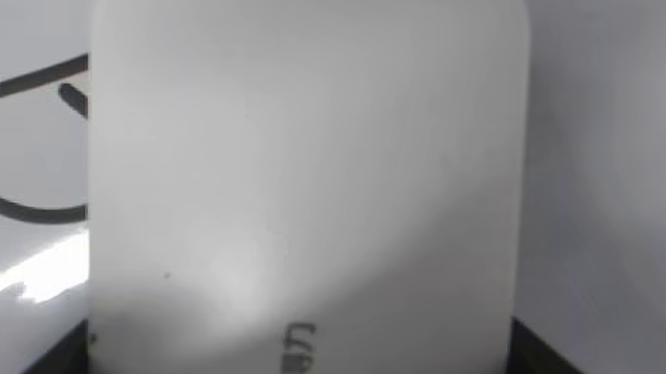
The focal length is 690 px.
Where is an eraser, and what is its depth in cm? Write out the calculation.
Location: (296, 213)
Endpoints: (91, 248), (517, 251)
Span in pixels = sqrt((517 - 91)^2 + (251 - 248)^2) = 426 px
Actual span ≈ 6.1 cm
Depth = focal length * actual span / span in pixels = 690 * 6.1 / 426 = 9.9 cm
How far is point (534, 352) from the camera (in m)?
0.102
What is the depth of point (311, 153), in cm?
9.7
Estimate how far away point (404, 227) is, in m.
0.099
